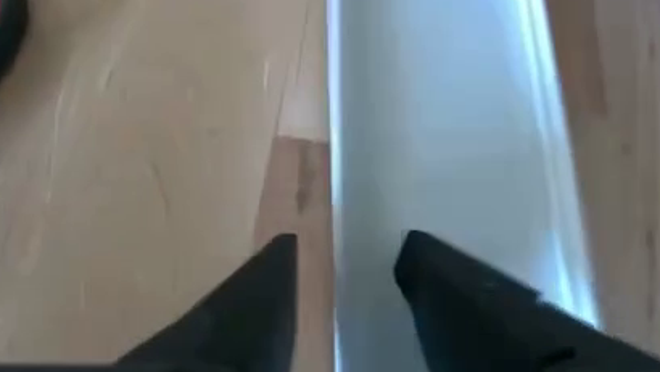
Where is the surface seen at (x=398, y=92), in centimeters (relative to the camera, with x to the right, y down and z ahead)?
(1.5, -2.1, 11.8)

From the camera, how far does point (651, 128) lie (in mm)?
127

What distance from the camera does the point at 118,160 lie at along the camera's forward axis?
110 mm

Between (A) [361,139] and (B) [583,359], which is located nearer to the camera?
(B) [583,359]

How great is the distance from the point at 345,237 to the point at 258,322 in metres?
0.042

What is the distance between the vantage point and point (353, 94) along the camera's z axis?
0.384 ft

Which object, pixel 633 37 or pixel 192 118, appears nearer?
pixel 192 118

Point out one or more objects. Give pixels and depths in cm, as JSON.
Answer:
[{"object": "flat white cover strip", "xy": [435, 81], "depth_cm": 12.0}]

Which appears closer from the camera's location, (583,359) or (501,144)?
(583,359)

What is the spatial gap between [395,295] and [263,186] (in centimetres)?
3.5

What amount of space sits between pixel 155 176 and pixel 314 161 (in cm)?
3.4

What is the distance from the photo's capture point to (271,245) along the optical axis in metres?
0.095

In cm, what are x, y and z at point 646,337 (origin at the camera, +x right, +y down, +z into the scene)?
(6.4, 3.1, 11.0)

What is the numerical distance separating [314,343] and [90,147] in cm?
6.4

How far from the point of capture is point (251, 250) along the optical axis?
105mm

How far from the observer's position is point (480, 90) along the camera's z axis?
0.120 meters

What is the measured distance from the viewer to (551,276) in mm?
109

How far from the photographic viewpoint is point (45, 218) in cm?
10.5
